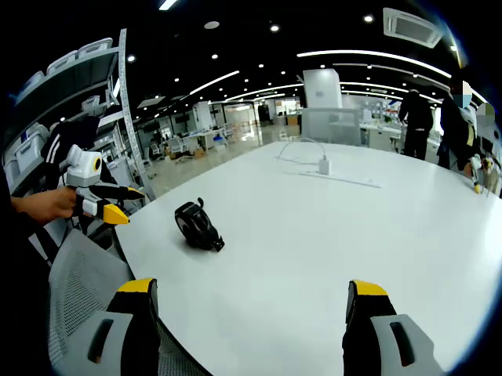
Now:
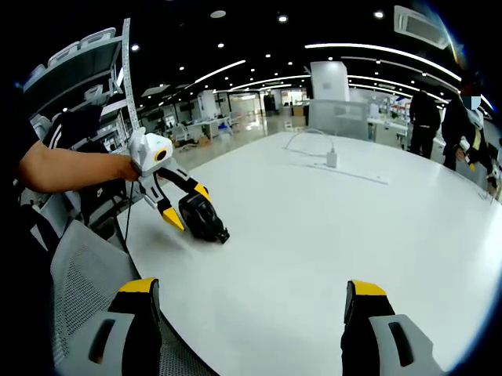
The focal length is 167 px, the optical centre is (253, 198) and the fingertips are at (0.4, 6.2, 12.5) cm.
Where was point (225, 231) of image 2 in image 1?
[220, 239]
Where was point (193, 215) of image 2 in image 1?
[188, 224]
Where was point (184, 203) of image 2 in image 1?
[180, 213]
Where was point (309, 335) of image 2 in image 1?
[306, 337]
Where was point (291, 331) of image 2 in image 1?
[288, 334]
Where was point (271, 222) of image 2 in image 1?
[265, 230]
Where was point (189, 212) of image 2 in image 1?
[185, 222]
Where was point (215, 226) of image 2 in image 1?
[210, 235]
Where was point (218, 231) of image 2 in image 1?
[213, 239]
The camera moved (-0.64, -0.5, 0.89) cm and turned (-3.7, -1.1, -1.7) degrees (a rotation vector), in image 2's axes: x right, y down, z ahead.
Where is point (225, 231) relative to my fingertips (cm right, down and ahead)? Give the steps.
Match in image 1: (220, 239)
Lens distortion: small
Without the rotation = (220, 239) rotated by (3.7, 1.1, 1.7) degrees = (223, 227)
Disparity in y = 227 - 231 = -4 px, too small to triangulate
Estimated depth: about 30.1 cm
Right of the camera: about -5.2 cm
Down from the camera: about 5.9 cm
From the fingertips = (right, down, depth) - fingertips = (-5.2, 5.9, 30.1) - (0.4, 6.2, 12.5) = (-5.6, -0.3, 17.6) cm
Between the fingers? no
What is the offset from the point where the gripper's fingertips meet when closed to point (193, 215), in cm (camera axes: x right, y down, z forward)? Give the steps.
Match in image 1: (188, 224)
Lens distortion: small
Without the rotation = (188, 224) rotated by (3.7, 1.1, 1.7) degrees = (192, 211)
Disparity in y = 211 - 215 = -4 px, too small to triangulate
Estimated depth: about 28.4 cm
Right of the camera: about -10.7 cm
Down from the camera: about 2.9 cm
From the fingertips = (right, down, depth) - fingertips = (-10.7, 2.9, 28.4) - (0.4, 6.2, 12.5) = (-11.1, -3.3, 15.9) cm
Between the fingers? no
